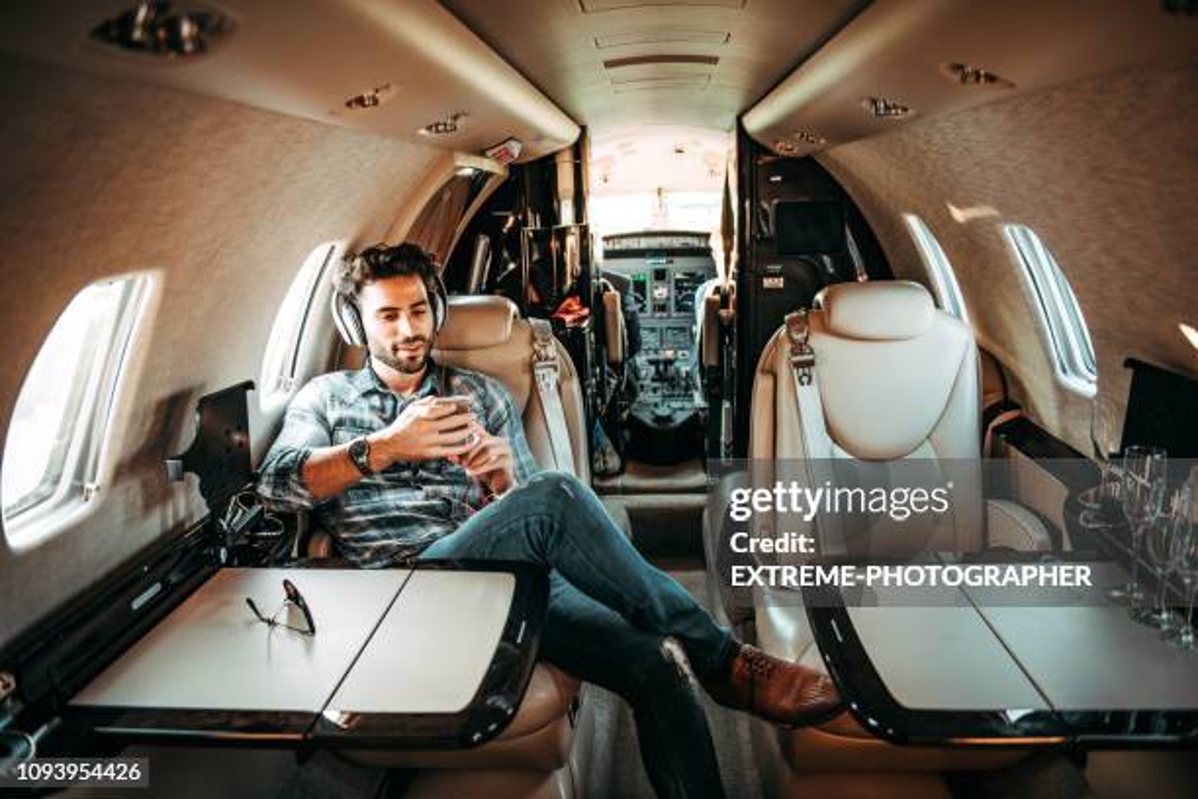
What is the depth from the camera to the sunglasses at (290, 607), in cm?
199.5
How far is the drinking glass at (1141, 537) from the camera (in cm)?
203.5
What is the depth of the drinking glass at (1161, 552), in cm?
192.4
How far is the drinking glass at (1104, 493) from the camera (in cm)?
249.6
